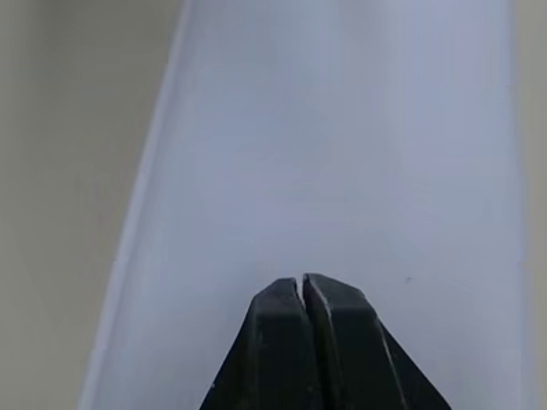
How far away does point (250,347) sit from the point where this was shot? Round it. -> 0.07 metres
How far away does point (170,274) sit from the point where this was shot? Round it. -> 0.11 metres
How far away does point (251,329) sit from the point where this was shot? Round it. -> 0.07 metres
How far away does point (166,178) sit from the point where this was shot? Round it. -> 0.13 metres
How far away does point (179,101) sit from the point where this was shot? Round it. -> 0.14 metres
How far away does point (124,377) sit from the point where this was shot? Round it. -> 0.10 metres
